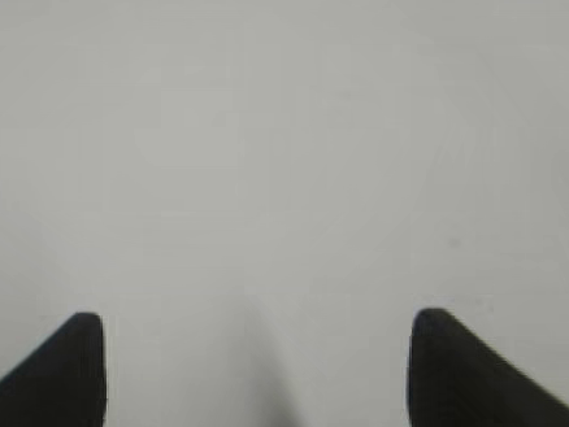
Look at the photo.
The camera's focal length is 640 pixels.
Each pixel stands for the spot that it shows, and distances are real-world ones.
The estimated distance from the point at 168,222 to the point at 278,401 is 8 centimeters.
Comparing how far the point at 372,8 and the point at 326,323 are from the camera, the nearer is the point at 326,323.
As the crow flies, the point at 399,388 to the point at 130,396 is 8 centimeters.
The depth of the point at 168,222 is 23 centimeters.
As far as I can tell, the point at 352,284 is 23 centimeters from the camera.
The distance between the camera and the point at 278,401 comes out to 19 centimeters.
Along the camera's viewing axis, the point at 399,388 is 20 centimeters out.
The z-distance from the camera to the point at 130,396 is 19 centimeters.
